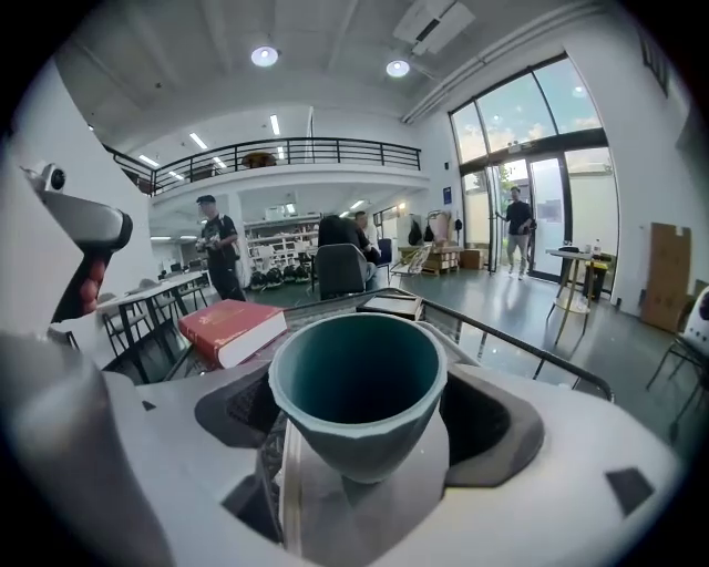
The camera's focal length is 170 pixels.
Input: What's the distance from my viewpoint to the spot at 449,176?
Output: Maybe 348.1 cm.
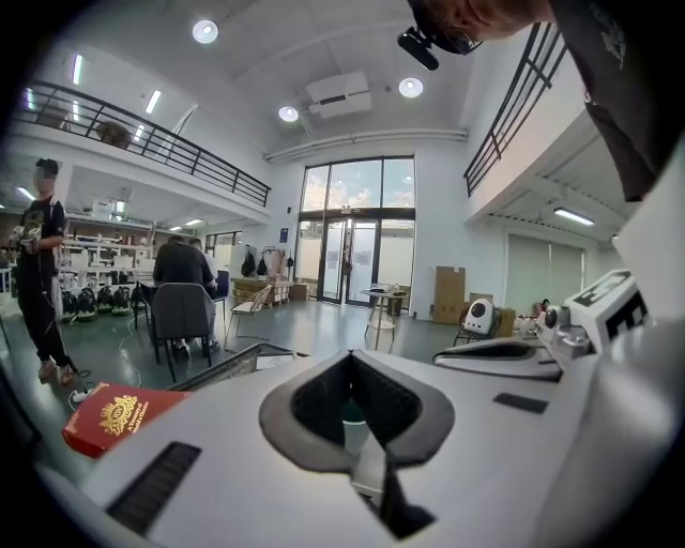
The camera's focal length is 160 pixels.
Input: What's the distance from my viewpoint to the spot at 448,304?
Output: Maybe 316.6 cm.
